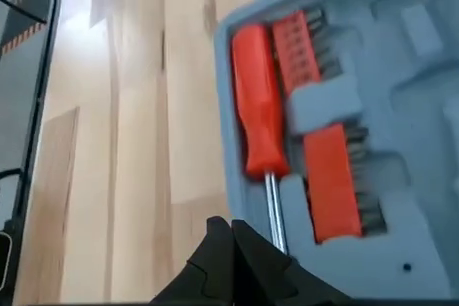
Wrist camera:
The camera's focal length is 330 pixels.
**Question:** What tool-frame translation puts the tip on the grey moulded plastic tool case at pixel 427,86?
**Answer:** right: 8.0 centimeters, up: 4.6 centimeters, forward: 3.9 centimeters

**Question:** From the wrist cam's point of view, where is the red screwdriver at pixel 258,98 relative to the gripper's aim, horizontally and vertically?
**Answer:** right: 1.6 centimeters, up: 3.8 centimeters

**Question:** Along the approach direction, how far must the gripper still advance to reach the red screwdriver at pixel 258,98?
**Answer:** 6.2 centimeters

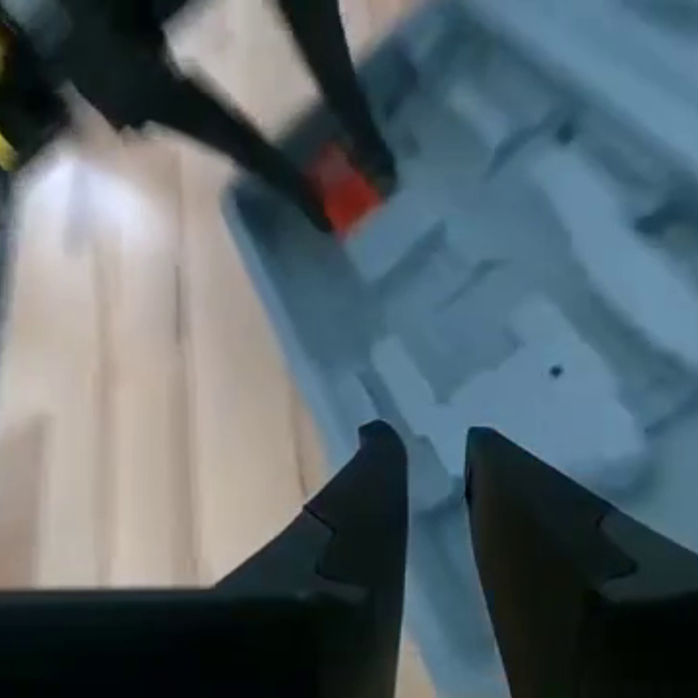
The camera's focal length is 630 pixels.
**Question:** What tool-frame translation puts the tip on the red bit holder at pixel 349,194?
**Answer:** left: 2.2 centimeters, up: 3.0 centimeters, forward: 12.8 centimeters

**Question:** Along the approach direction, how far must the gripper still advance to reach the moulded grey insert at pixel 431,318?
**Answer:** 8.4 centimeters

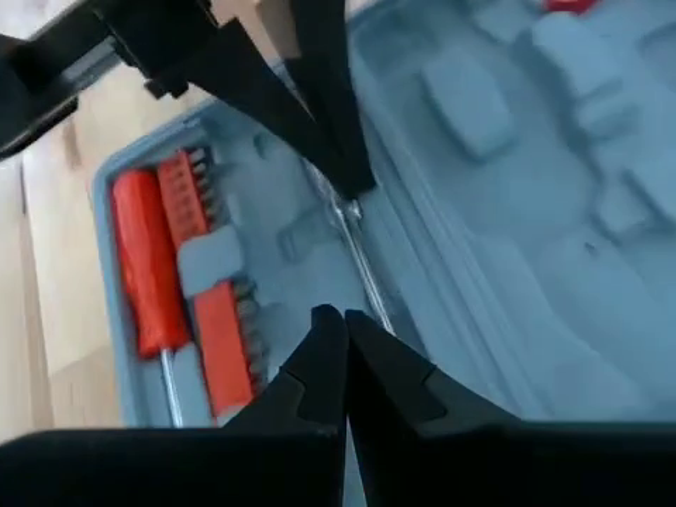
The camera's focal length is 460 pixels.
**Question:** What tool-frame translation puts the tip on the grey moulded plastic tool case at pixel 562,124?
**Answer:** right: 8.6 centimeters, up: 4.1 centimeters, forward: 8.0 centimeters

